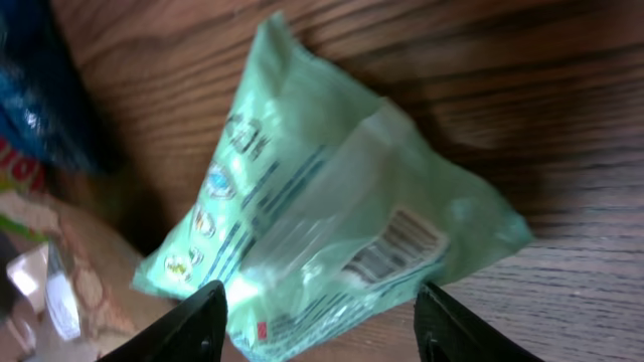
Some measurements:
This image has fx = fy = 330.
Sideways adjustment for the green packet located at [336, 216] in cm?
right 0.5 centimetres
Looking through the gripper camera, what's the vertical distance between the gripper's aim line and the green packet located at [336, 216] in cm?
up 2.9 centimetres
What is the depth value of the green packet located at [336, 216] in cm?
8.1 centimetres
